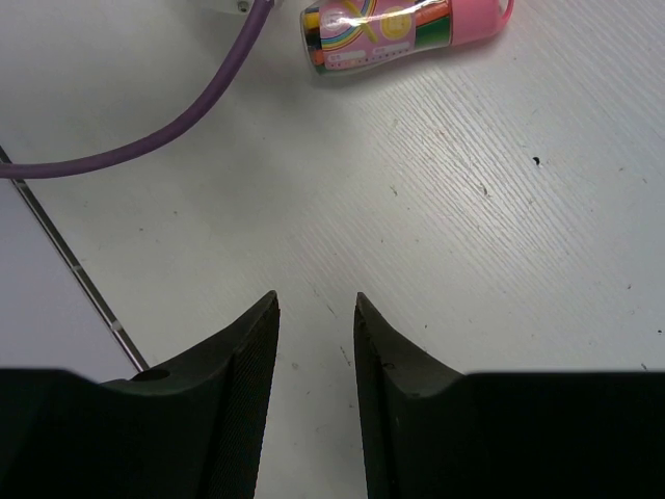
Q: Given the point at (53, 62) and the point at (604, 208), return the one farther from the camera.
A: the point at (53, 62)
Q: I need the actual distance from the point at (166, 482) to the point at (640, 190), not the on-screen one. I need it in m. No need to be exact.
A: 0.31 meters
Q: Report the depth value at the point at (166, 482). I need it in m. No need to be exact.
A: 0.06 meters
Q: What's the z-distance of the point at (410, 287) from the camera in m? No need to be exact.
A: 0.29 meters
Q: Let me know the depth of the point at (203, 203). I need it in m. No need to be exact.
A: 0.33 meters
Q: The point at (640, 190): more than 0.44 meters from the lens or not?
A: no
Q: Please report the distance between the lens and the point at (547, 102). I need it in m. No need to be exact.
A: 0.27 meters
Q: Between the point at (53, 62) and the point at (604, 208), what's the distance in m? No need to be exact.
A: 0.46 meters
